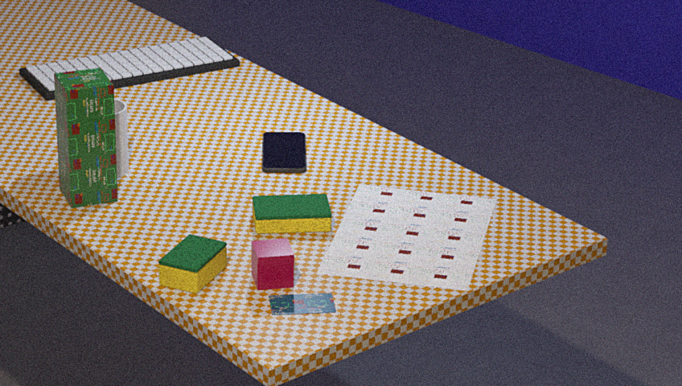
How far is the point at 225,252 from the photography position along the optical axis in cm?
258.6

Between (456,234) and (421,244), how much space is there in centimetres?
6.1

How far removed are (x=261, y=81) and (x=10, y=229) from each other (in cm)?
121.5

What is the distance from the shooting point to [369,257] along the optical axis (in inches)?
103.66

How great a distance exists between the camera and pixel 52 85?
3.14m

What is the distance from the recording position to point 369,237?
2690mm

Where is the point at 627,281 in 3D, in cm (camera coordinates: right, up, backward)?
(62.2, -19.3, -406.7)

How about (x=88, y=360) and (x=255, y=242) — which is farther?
(x=88, y=360)

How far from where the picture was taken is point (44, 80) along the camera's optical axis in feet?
10.37

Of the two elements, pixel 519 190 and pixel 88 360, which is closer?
pixel 88 360

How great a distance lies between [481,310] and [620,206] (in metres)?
0.63

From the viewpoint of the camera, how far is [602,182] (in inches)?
178.17

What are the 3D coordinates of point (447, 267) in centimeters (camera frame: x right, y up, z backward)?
(14.8, -10.4, -261.1)

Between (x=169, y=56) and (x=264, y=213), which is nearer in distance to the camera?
(x=264, y=213)

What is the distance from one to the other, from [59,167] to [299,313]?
515mm

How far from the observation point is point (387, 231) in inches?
106.68

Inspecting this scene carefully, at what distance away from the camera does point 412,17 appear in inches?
218.55
